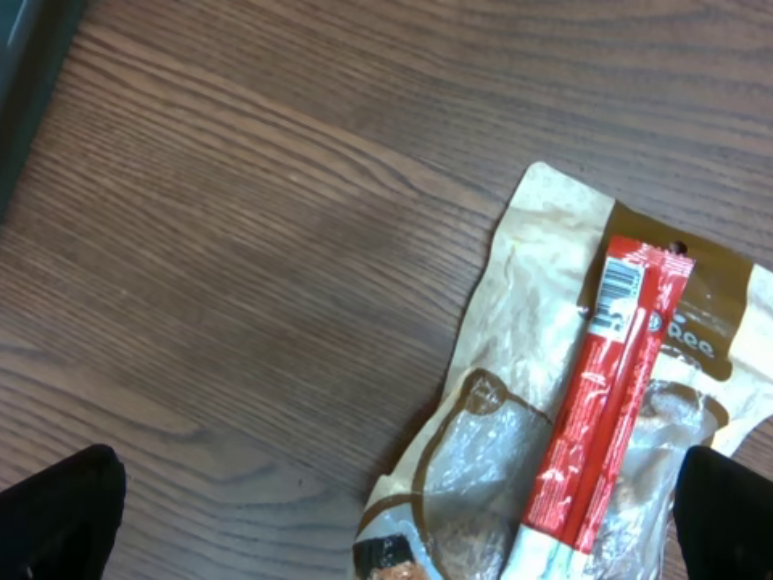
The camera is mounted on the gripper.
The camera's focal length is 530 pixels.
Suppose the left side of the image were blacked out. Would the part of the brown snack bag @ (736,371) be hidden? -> no
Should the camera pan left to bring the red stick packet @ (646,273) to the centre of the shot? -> no
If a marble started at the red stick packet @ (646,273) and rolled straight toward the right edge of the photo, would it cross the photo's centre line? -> no
